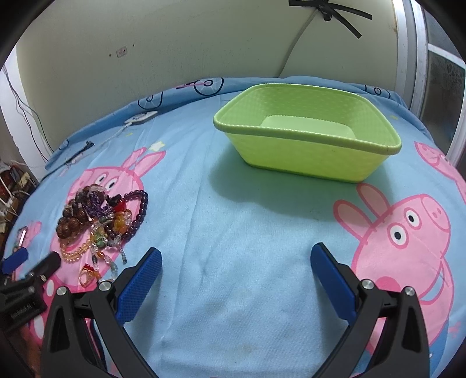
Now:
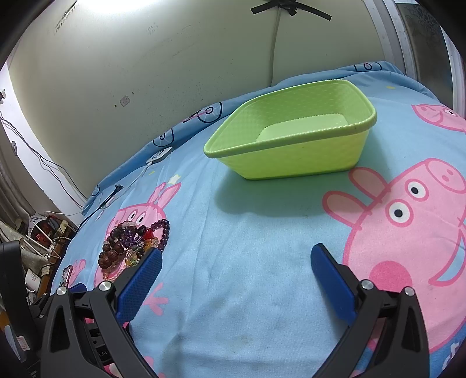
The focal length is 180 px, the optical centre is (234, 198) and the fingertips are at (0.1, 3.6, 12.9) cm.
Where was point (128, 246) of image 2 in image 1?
[95, 216]
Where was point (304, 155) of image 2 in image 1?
[328, 157]
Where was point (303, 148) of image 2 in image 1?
[333, 151]
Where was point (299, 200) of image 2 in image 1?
[309, 201]
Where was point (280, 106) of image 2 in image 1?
[290, 100]
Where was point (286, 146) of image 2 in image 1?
[316, 144]
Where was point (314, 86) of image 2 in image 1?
[332, 93]
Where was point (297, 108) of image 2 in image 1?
[307, 107]
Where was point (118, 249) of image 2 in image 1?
[81, 218]
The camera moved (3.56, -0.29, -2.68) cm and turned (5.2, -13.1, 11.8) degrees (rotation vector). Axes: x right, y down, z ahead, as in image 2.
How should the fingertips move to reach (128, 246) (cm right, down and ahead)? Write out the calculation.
In image 1: (95, 216)
Lens distortion: too large to triangulate
Estimated depth ≈ 20.1 cm
Right of the camera ≈ -14.0 cm
Down from the camera ≈ 6.2 cm
Offset = (right, down, depth) - fingertips = (-14.0, 6.2, 20.1) - (0.1, 3.6, 12.9) = (-14.1, 2.6, 7.2) cm
If I closed now, would that point be between the fingertips? no
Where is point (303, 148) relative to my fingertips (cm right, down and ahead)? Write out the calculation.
In image 1: (333, 151)
Lens distortion: too large to triangulate
Estimated depth ≈ 12.7 cm
Right of the camera ≈ 5.3 cm
Down from the camera ≈ -3.9 cm
Offset = (right, down, depth) - fingertips = (5.3, -3.9, 12.7) - (0.1, 3.6, 12.9) = (5.2, -7.5, -0.2) cm
If I closed now, would that point be between the fingertips? no
